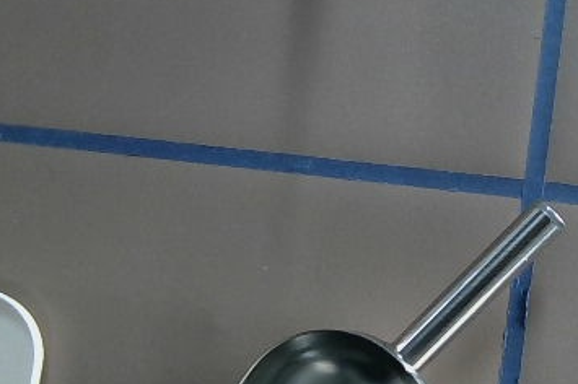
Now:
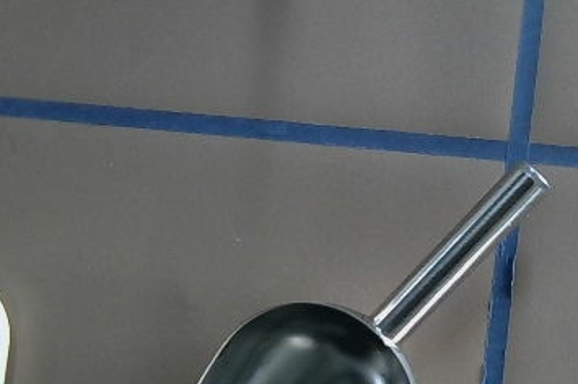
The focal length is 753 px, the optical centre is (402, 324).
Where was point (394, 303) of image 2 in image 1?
[415, 332]
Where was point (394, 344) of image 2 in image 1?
[415, 371]
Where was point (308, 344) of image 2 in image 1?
[331, 369]
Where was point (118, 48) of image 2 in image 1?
[154, 84]
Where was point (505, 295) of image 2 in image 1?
[519, 325]
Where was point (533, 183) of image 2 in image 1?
[549, 221]
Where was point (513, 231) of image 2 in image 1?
[529, 266]
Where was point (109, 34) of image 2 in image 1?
[147, 72]
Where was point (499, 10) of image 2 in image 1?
[516, 56]
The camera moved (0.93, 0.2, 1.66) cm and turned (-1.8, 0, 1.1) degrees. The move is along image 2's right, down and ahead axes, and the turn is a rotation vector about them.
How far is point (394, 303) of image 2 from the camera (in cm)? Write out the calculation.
Same point in image 1: (415, 332)
Lens distortion: small
With the camera's turn undone = (415, 332) rotated by (1.8, 0, -1.1) degrees = (415, 308)
Parallax in x = 415 - 394 = 21 px
Pixels from centre = 415 - 402 = 13 px
Depth = (focal length × move right - pixels from centre × move ahead) / parallax = (753 × 0.93 - 13 × 1.66) / 21 = (700.29 - 21.58) / 21 = 678.71 / 21 = 32.3 cm
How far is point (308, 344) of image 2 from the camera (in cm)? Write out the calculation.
Same point in image 1: (331, 369)
Lens distortion: small
With the camera's turn undone = (331, 369) rotated by (1.8, 0, -1.1) degrees = (332, 347)
Parallax in x = 332 - 308 = 24 px
Pixels from centre = 332 - 402 = -70 px
Depth = (focal length × move right - pixels from centre × move ahead) / parallax = (753 × 0.93 - (-70) × 1.66) / 24 = (700.29 - (-116.2)) / 24 = 816.49 / 24 = 34.0 cm
